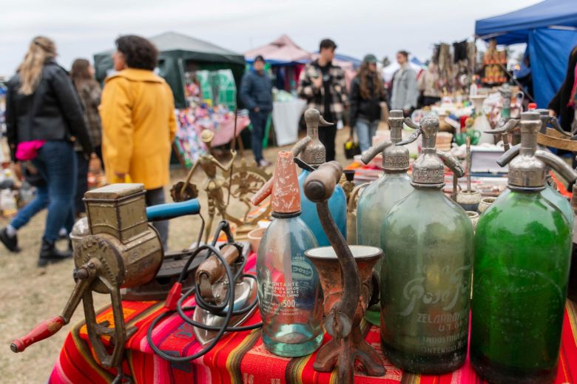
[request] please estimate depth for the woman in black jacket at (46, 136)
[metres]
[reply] 4.75 metres
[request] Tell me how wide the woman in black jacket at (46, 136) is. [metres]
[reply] 0.57 metres
